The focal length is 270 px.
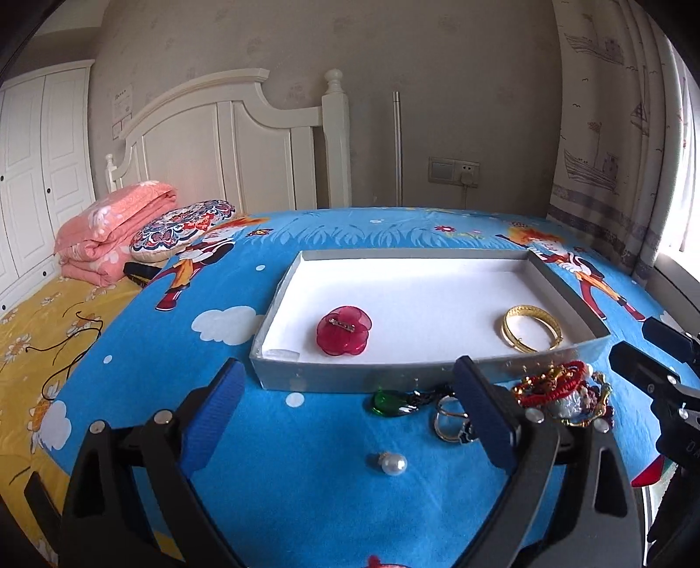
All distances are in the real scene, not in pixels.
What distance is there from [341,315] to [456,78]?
0.893 metres

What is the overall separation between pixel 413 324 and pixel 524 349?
10.2 centimetres

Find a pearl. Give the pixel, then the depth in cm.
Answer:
[394, 463], 12.0 cm

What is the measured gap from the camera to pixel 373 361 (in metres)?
0.198

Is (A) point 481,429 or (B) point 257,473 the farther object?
(B) point 257,473

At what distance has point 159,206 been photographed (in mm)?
941

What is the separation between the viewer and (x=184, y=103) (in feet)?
2.618

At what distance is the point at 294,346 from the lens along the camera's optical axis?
0.213 m

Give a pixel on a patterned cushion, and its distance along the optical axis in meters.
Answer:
[184, 230], 0.628 meters

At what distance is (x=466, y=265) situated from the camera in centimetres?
30.5

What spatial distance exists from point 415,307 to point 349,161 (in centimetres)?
74.6

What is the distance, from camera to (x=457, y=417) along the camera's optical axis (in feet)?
0.486

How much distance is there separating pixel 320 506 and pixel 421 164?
3.015ft

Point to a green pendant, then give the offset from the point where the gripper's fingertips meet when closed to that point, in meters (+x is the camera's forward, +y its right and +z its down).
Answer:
(390, 402), offset (0.030, 0.027, 0.039)

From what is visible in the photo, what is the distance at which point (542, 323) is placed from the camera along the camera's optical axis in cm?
21.5

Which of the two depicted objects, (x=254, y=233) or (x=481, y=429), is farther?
(x=254, y=233)

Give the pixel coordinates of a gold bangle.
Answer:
(530,328)

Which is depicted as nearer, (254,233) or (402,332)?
(402,332)

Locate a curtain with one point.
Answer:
[621,153]

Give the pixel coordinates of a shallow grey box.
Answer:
(416, 254)

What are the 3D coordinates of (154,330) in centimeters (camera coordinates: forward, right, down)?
(23.6, -21.2, 4.6)

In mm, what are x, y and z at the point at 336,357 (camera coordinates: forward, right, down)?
(200, -9, 53)

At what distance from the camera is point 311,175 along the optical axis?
0.878 metres
